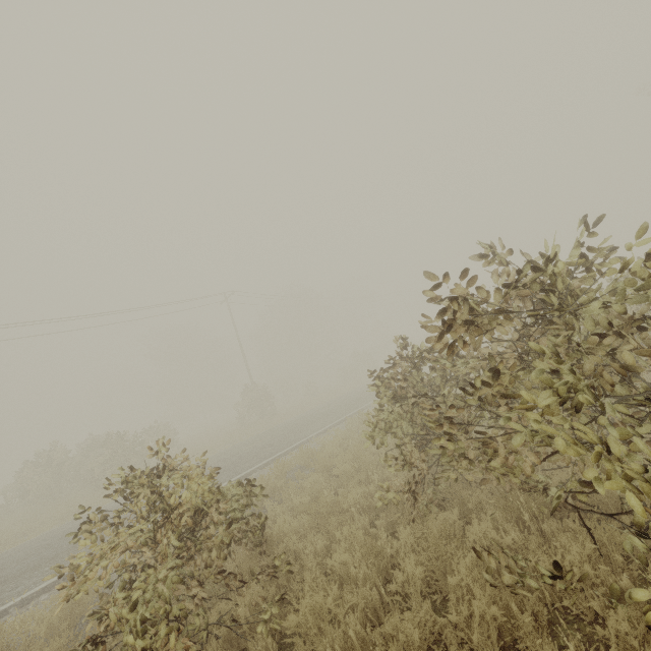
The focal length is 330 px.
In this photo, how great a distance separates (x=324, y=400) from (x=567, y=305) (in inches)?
1068

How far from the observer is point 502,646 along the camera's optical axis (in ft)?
10.4

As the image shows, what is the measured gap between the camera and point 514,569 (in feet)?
10.1

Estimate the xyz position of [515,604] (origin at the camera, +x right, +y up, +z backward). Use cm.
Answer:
(189, -278, -324)

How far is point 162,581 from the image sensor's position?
3805mm

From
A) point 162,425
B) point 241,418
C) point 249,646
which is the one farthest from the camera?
point 241,418

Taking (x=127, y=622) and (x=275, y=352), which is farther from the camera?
(x=275, y=352)

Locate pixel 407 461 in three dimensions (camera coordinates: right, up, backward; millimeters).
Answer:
(1229, -2039, -4887)

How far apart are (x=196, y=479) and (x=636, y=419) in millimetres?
4800

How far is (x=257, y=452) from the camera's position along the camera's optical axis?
14453 mm

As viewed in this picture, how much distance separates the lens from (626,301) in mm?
2764

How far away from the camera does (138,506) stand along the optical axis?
4.43 meters

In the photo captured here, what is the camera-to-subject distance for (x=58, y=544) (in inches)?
396

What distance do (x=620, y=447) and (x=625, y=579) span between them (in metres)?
1.60

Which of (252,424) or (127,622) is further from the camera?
(252,424)

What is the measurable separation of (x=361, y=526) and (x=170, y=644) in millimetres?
3265

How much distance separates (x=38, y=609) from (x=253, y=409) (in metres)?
20.6

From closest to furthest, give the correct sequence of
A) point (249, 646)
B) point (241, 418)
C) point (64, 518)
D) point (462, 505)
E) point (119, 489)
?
1. point (249, 646)
2. point (119, 489)
3. point (462, 505)
4. point (64, 518)
5. point (241, 418)

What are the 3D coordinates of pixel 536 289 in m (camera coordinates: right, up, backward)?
(2.15, 0.37, -3.31)

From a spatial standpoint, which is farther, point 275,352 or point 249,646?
point 275,352

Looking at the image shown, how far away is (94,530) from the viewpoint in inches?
408
